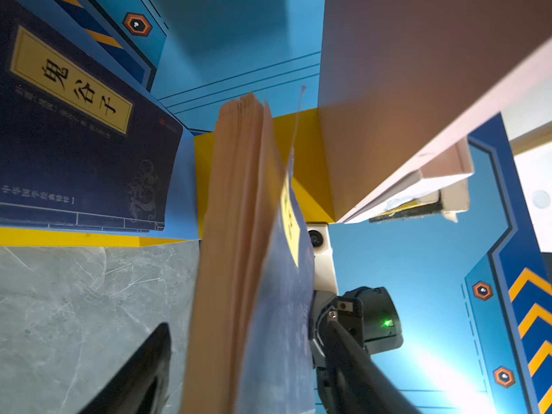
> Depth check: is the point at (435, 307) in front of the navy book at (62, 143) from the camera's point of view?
nope
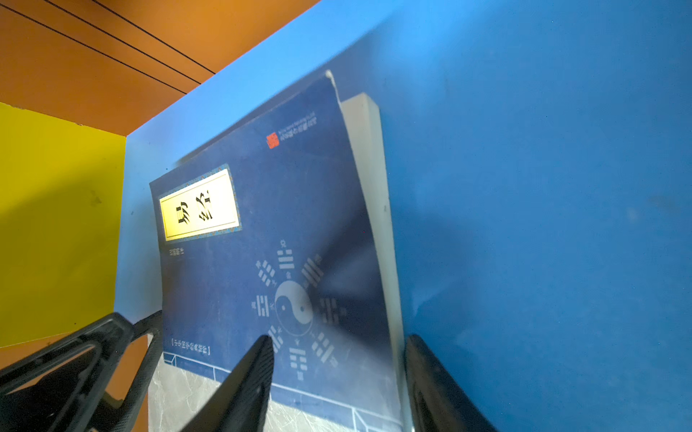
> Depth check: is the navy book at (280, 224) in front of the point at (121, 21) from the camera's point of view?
yep
